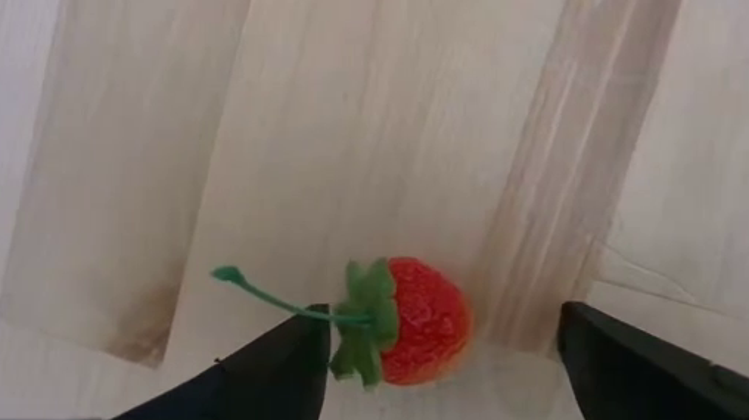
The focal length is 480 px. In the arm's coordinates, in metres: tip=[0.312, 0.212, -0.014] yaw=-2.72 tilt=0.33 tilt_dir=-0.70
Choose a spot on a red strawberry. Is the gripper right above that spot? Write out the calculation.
Red strawberry: pixel (419, 323)
Going straight down, the gripper lands at: (445, 324)
Error right in the picture ≈ -0.005 m
Error up in the picture ≈ 0.003 m
Picture right, in the arm's axes = (cos(yaw), sin(yaw)) = (cos(-2.72), sin(-2.72)) = (-0.912, -0.409)
Picture up, in the arm's axes = (-sin(yaw), cos(yaw)) = (0.409, -0.912)
Move = error right * picture right + error up * picture up = -0.005 * (-0.912, -0.409) + 0.003 * (0.409, -0.912) = (0.006, -0.001) m
Goal = tip + move = (0.312, 0.212) + (0.006, -0.001) = (0.318, 0.211) m
Distance to move = sqrt(0.006^2 + (-0.001)^2) = 0.006 m
Lined up (within 0.02 m)? 0.006 < 0.02, so yes
